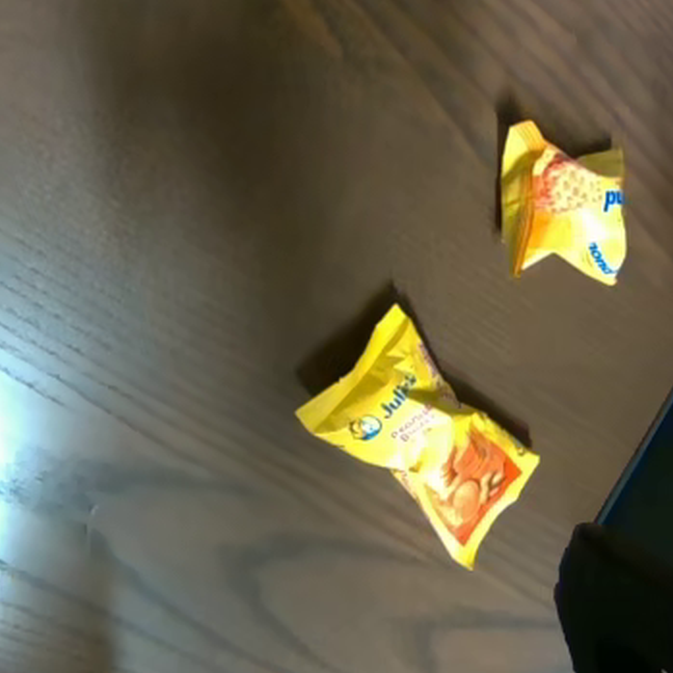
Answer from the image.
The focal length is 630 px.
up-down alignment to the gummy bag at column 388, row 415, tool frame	down by 3.0 in
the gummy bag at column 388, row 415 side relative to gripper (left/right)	right
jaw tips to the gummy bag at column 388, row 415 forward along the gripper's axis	6.0 in
